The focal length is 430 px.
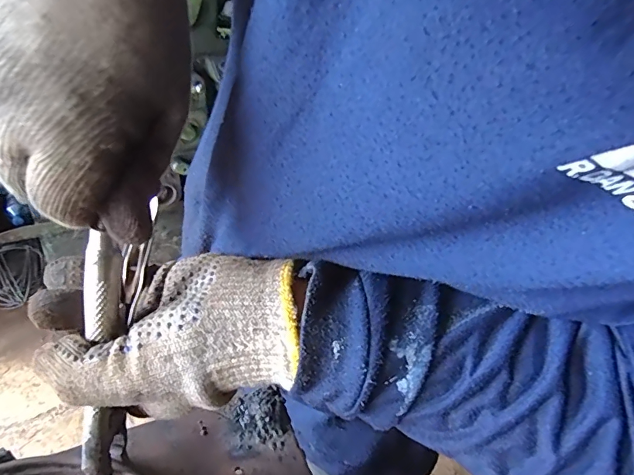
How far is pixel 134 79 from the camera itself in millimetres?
154

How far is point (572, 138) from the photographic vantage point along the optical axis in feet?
0.408

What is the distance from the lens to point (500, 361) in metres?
0.214

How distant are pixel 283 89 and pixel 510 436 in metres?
0.192

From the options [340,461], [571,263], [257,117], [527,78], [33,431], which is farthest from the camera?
[33,431]

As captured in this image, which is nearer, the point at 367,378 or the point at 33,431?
the point at 367,378

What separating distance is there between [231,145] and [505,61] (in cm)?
12.2

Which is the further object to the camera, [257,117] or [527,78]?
[257,117]

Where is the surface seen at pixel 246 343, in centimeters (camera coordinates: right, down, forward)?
(-3.3, 4.9, 20.0)

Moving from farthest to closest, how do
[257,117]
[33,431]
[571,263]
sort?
1. [33,431]
2. [257,117]
3. [571,263]

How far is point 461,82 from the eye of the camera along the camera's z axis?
132 mm

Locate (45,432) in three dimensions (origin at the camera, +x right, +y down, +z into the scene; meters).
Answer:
(-0.731, 0.527, 1.102)

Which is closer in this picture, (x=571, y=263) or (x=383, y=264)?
(x=571, y=263)

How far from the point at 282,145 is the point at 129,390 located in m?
0.129

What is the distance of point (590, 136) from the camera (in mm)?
123

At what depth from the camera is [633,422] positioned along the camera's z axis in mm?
206

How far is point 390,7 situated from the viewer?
0.458 feet

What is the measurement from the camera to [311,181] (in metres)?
0.180

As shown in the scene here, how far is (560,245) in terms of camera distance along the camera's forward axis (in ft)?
0.525

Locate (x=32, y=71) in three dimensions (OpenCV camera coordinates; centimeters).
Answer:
(-9.7, -5.7, 13.8)

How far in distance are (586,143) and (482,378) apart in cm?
12.7

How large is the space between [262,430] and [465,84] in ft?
0.860
